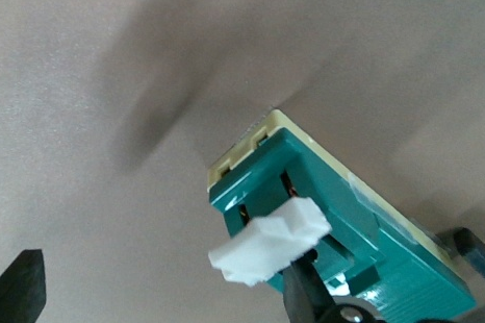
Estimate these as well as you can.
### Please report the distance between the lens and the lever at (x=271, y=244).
12.6cm.

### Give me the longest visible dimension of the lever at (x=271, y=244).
4.0cm.

